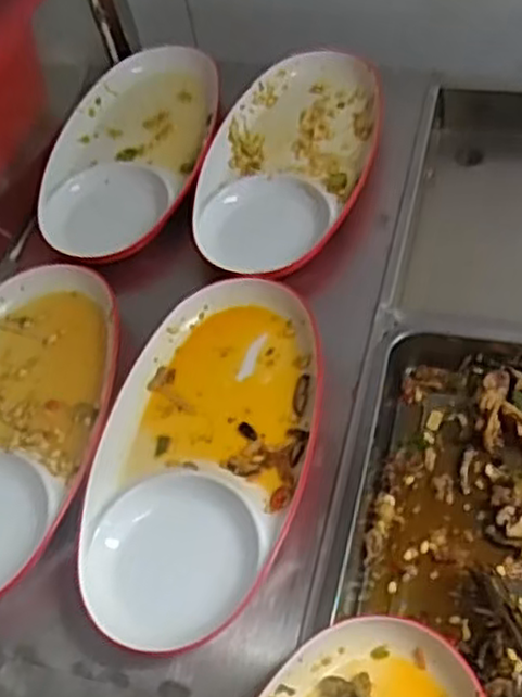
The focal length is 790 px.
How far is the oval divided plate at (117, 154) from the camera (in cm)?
94.0
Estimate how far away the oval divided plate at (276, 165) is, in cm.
89.4
